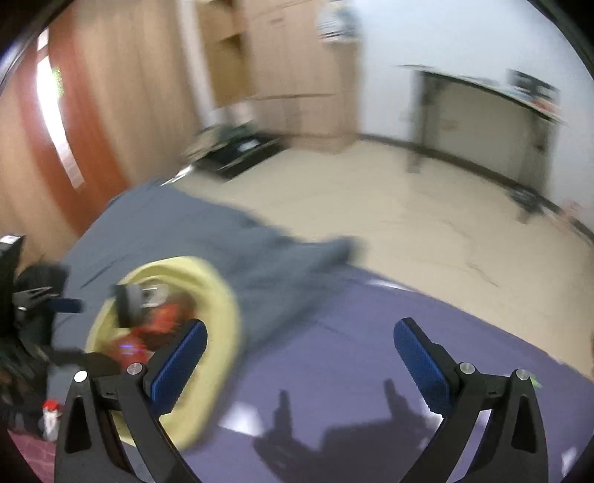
From the camera's point of view, is the spot at (209,372) more than 30 cm away? no
Give a pixel on the basin, and its distance along the optical axis in cm. (219,298), 28.5 cm
Compute the depth of the spot at (428,352) in camera coordinates. Report lengths in cm. Just the number. 7.2
